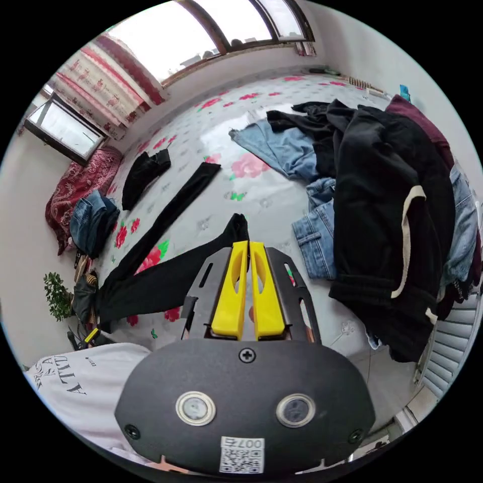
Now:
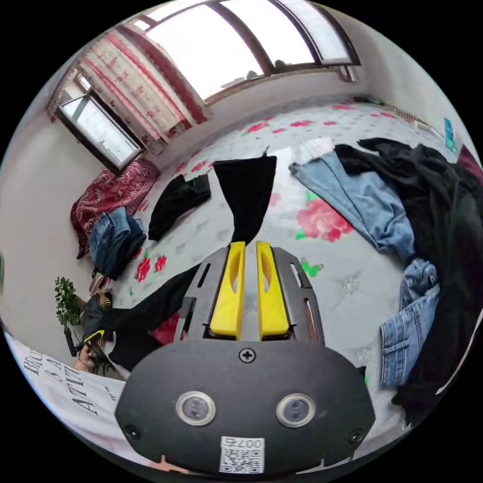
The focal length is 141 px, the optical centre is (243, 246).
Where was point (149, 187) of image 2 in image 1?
[115, 171]
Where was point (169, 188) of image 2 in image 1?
[136, 165]
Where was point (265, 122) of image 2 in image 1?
[219, 97]
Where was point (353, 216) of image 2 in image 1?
[271, 159]
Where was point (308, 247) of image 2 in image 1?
[237, 183]
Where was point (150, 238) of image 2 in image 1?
[124, 209]
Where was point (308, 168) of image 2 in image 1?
[244, 132]
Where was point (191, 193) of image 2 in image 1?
[154, 165]
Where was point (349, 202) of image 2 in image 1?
[270, 151]
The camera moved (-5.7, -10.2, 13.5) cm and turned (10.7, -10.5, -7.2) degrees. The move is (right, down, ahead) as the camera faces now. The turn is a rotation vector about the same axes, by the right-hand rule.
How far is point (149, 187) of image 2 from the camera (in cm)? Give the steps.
Same point in image 1: (115, 171)
Lens distortion: too large to triangulate
Depth by eye ≈ 118.8 cm
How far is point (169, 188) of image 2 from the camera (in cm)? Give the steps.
Same point in image 1: (136, 165)
Lens distortion: too large to triangulate
Depth by eye ≈ 56.5 cm
